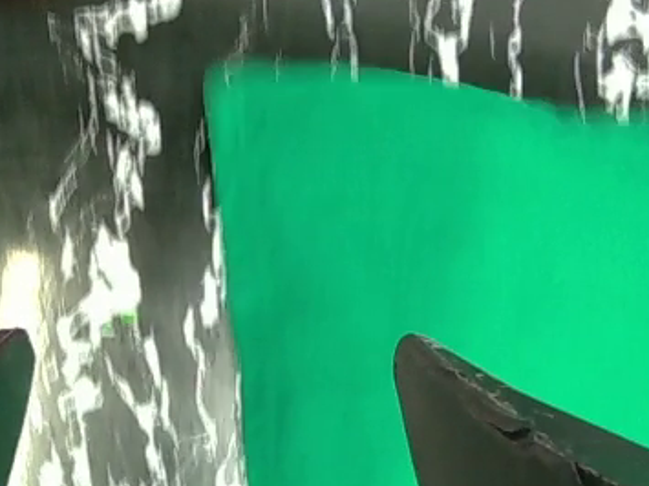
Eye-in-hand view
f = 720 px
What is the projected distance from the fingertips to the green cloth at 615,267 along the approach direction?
161 mm.
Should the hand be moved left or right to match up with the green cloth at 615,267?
Right.
